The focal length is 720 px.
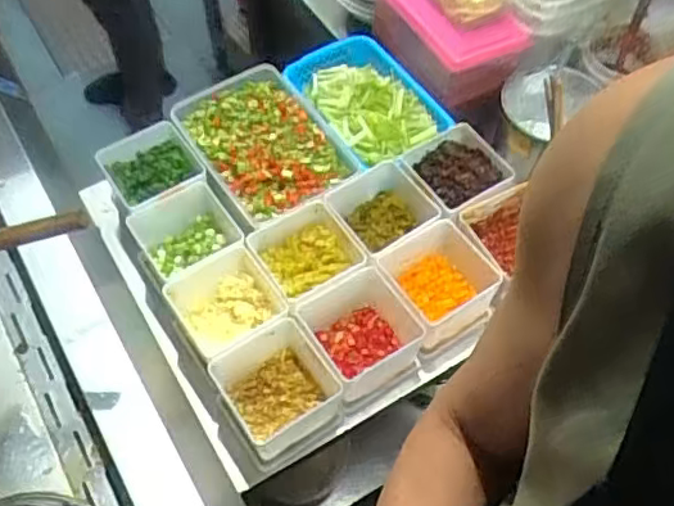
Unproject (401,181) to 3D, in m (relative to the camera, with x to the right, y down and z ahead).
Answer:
(0.084, -0.094, 0.947)

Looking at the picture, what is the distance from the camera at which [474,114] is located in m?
1.07

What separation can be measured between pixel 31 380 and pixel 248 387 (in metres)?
0.26

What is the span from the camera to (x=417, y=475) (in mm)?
494

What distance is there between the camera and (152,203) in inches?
35.07

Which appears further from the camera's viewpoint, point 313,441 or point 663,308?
point 313,441

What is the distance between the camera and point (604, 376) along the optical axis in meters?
0.31

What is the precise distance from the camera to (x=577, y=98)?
1.02 metres

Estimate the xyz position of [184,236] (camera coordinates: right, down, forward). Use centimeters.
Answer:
(-19.9, -2.1, 93.6)

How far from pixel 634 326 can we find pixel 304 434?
570 mm

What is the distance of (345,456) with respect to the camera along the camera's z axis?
112.3 centimetres

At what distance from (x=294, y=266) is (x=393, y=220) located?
153 millimetres

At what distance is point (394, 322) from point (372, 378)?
0.09 metres

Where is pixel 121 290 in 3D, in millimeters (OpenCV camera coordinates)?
(-277, 49, 924)

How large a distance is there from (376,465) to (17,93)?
0.79 metres

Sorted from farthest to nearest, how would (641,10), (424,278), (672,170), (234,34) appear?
(234,34)
(641,10)
(424,278)
(672,170)

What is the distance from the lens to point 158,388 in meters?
0.82

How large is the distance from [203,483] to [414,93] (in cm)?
59.4

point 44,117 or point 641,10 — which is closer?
point 641,10

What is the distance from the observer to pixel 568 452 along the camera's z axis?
337mm

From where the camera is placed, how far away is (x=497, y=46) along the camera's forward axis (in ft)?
3.19

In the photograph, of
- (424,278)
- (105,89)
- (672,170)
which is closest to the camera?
(672,170)

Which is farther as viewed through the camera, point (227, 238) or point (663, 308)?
point (227, 238)
